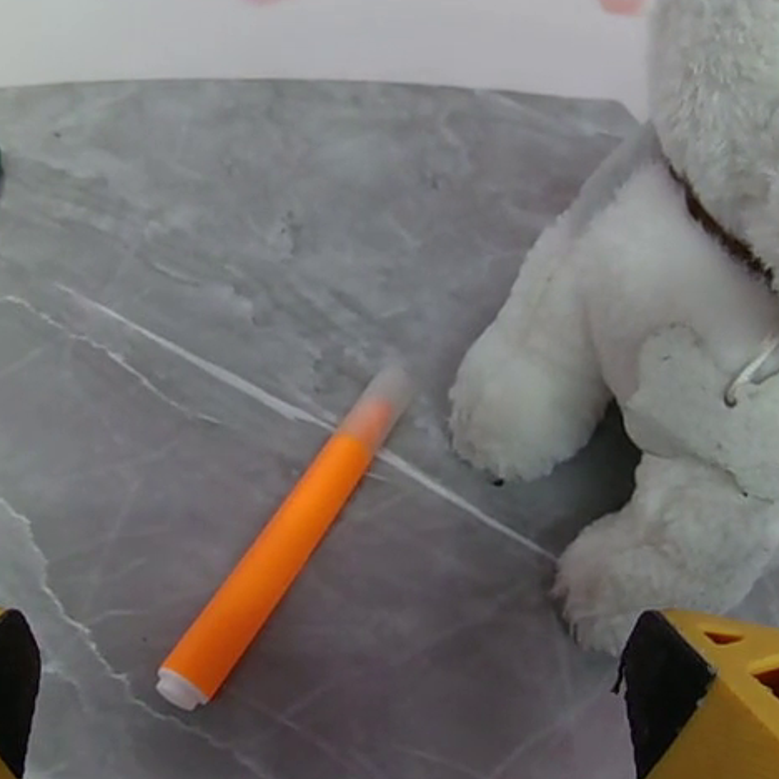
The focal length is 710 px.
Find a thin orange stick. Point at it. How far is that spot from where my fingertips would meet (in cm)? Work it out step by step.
Where the fingertips would meet: at (341, 661), depth ≈ 9.0 cm
Thin orange stick: at (217, 640), depth ≈ 16.7 cm
Forward = object depth - fingertip depth = 16.7 - 9.0 = 7.7 cm
Right of the fingertips ≈ -3.0 cm
Down from the fingertips ≈ 3.6 cm
Total distance = √(forward² + right² + down²) = √(7.7² + (-3.0)² + 3.6²) = 9.0 cm
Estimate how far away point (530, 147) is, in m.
0.401
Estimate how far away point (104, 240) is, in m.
0.304
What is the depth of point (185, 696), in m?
0.158
